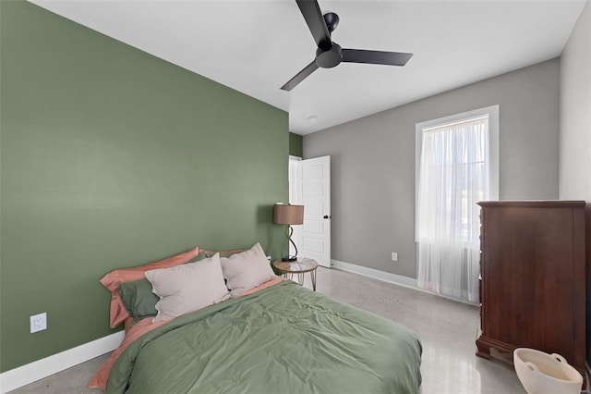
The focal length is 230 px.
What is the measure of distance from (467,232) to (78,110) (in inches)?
165

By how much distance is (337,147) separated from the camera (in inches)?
174

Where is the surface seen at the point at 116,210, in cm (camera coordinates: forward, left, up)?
(206, 159, -12)

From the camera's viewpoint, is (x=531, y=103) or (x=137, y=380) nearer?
(x=137, y=380)

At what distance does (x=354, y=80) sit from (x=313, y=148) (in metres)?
2.18

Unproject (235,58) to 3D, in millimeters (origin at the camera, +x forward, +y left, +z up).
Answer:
(2336, 602, 1396)

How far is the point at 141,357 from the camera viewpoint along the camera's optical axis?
1321mm

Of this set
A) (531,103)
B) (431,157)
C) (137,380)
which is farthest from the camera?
(431,157)

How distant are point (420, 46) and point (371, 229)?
2.64m

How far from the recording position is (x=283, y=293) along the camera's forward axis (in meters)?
2.08

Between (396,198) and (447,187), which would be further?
(396,198)

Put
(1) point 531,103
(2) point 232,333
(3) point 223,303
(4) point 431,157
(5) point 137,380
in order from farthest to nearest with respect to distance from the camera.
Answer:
1. (4) point 431,157
2. (1) point 531,103
3. (3) point 223,303
4. (2) point 232,333
5. (5) point 137,380

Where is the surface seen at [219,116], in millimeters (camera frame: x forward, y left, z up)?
(2807, 925, 970)

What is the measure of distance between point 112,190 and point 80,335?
3.96 ft

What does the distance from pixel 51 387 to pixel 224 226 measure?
1778 millimetres

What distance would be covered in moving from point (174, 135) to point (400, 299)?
3373 millimetres

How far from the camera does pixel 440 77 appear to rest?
2.71 metres

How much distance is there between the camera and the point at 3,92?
5.24 ft

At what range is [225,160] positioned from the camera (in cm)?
287

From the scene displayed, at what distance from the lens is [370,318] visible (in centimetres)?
163

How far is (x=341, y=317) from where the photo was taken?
1657 mm

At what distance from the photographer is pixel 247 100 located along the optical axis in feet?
10.2
